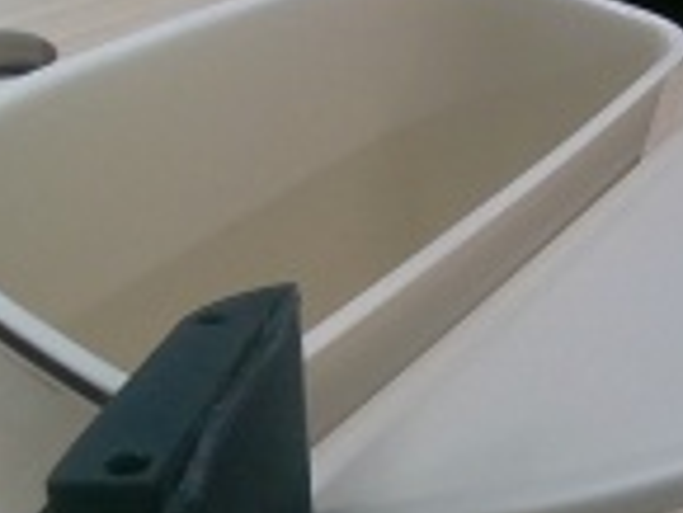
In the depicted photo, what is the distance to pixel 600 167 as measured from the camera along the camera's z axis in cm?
18.3

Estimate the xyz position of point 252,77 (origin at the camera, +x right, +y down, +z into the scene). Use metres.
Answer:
(-0.017, -0.036, 0.210)

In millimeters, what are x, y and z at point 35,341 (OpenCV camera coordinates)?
(-35, 10, 123)

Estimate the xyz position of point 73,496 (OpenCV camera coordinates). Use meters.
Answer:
(-0.017, 0.016, 0.069)

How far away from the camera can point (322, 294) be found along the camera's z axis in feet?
0.798

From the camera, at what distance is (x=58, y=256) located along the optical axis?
17.8 centimetres

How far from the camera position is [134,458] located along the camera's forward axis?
0.072m

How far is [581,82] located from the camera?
228 mm

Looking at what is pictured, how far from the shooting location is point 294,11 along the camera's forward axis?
0.215 metres

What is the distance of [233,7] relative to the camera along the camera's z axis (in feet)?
0.672

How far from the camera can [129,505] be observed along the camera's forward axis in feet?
0.224

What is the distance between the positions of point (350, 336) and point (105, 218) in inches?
3.25

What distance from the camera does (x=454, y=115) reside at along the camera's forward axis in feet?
0.799
